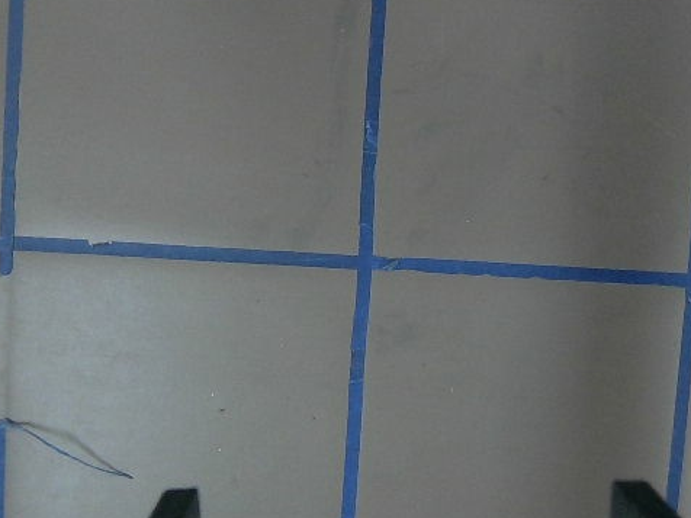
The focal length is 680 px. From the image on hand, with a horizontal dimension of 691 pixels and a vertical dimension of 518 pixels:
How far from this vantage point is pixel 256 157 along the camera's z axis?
467mm

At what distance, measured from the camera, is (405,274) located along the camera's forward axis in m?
0.477

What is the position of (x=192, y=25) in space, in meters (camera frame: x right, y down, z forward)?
(-0.104, -0.159, 0.459)

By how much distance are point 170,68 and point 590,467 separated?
0.412 meters

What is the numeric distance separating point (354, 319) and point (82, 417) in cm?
20.3

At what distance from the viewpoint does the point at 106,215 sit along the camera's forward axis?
0.465 metres

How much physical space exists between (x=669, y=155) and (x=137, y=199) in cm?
37.6

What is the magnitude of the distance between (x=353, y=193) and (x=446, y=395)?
0.521 feet

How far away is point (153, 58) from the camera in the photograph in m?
0.459

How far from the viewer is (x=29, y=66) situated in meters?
0.456

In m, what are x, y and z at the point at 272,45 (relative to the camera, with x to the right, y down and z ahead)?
(-0.050, -0.146, 0.462)

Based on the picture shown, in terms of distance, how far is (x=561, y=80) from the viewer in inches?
18.58

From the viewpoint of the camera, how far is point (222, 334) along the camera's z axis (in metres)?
0.475

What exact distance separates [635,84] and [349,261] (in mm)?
238

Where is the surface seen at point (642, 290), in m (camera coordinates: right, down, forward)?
(0.214, 0.023, 0.485)

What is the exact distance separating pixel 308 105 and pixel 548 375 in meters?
0.257

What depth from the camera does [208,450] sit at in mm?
480

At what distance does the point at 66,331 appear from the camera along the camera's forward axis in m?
0.470
